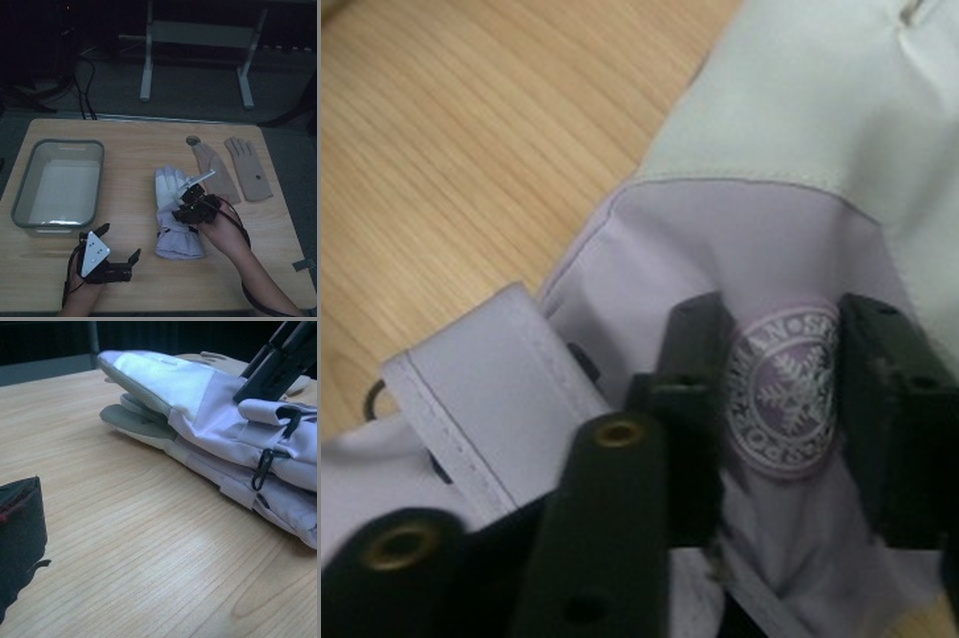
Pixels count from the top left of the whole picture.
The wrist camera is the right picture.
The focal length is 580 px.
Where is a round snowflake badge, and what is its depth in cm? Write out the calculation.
Pixel: (787, 392)
Edge pixels: (782, 312), (782, 479)
Span in the image = 479 - 312 = 167 px
Actual span ≈ 2.8 cm
Distance = focal length · actual span / span in the image = 580 · 2.8 / 167 = 9.7 cm
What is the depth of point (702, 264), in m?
0.104
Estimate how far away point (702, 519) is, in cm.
7.6
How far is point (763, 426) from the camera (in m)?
0.096
